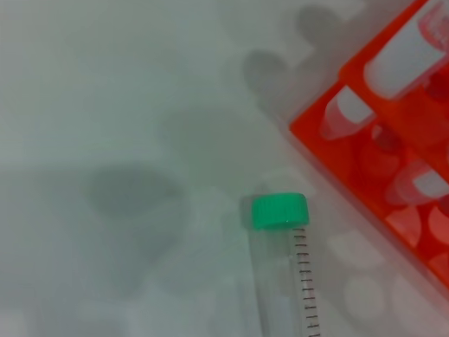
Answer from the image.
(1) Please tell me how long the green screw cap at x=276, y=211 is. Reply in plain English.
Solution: 0.8 in, roughly.
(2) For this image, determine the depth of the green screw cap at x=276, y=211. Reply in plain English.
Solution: Depth: 7.6 in.
